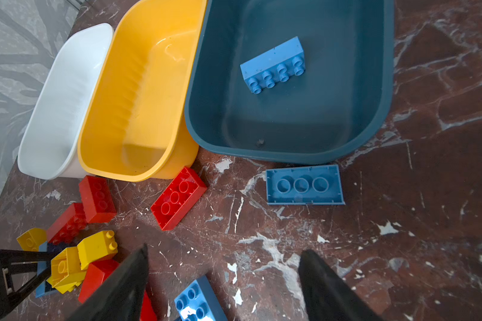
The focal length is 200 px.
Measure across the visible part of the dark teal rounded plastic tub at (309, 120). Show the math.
Actual span ~ 16.4 cm
Opposite edges: (194, 59), (392, 63)
Apparent span = sqrt((392 - 194)**2 + (63 - 59)**2) = 198 px
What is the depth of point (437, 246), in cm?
14.8
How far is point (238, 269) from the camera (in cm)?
20.3
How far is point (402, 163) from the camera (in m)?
0.170
